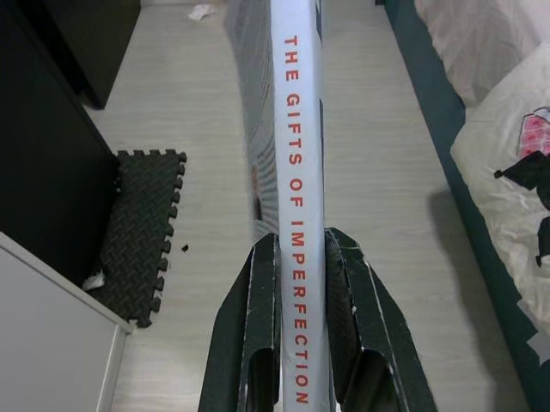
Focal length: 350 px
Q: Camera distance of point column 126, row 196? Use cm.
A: 103.6 centimeters
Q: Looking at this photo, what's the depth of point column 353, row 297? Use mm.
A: 74 millimeters
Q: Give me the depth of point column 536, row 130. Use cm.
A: 59.8 centimeters
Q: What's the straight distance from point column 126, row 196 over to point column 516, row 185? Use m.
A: 0.956 meters
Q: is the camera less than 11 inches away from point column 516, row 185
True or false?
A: False
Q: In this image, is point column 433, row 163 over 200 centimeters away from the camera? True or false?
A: False
